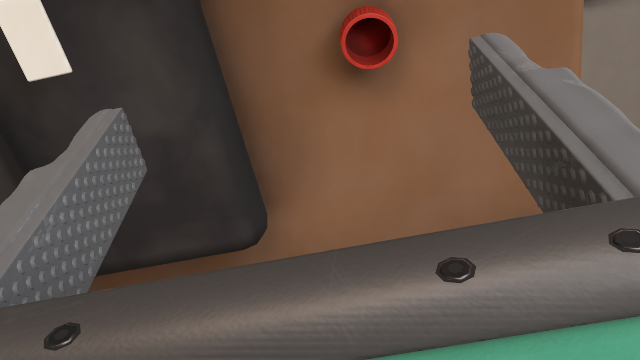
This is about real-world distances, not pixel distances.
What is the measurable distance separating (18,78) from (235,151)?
10.6 centimetres

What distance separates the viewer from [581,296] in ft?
0.20

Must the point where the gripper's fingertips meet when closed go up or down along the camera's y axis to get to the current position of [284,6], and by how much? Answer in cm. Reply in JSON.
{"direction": "up", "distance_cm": 6.3}

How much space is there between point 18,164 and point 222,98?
0.10 m

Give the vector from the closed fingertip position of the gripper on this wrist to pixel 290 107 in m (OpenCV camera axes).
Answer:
(-0.009, -0.016, 0.126)

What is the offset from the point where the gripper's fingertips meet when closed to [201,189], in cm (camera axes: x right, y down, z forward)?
(-5.5, 2.8, 11.1)

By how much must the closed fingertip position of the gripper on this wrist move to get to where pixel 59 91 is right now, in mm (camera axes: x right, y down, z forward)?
(-116, -18, 84)

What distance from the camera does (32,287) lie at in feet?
0.39

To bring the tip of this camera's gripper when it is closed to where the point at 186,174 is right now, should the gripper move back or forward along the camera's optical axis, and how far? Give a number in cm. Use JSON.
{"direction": "forward", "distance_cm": 10.7}

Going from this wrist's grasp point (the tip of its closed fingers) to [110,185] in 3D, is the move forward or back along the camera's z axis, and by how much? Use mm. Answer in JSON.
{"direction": "back", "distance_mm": 21}

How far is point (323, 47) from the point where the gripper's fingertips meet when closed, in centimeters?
11.8

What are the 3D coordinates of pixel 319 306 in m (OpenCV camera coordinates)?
(0.000, 0.015, 0.068)

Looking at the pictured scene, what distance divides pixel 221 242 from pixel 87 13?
0.438ft

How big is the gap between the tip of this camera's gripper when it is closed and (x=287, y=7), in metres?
0.12

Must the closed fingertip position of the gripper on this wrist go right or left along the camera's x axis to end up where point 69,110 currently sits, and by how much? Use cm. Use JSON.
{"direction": "left", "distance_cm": 11.4}

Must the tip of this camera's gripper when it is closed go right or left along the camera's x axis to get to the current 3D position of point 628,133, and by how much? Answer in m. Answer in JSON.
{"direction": "right", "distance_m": 0.065}

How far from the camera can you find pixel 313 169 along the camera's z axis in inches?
12.97

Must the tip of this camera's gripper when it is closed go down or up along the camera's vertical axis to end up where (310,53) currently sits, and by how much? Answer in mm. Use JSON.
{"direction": "up", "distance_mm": 42}

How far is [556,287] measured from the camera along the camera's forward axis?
63 mm

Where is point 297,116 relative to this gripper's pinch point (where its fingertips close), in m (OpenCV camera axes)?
(-0.006, -0.011, 0.129)
